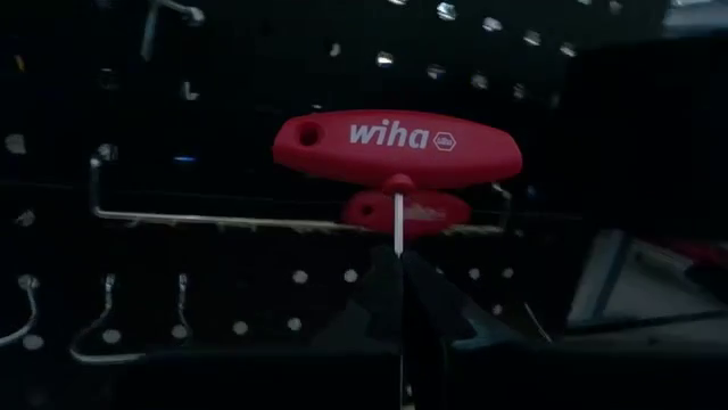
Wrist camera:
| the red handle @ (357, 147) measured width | 0.8 in |
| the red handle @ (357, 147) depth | 4.4 in |
